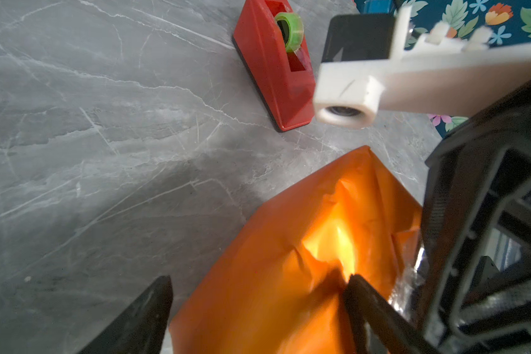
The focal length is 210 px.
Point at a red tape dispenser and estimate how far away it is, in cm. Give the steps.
Position in the image: (275, 65)
Edge pixels: (249, 72), (306, 43)
Span in pixels = √((306 − 249)² + (72 − 43)²) = 64 px
Physical span ≈ 7.9 cm
Distance = focal length × physical span / span in pixels = 210 × 7.9 / 64 = 25.9 cm
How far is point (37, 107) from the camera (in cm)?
17.2
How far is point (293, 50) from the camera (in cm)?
25.2
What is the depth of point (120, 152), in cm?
18.7
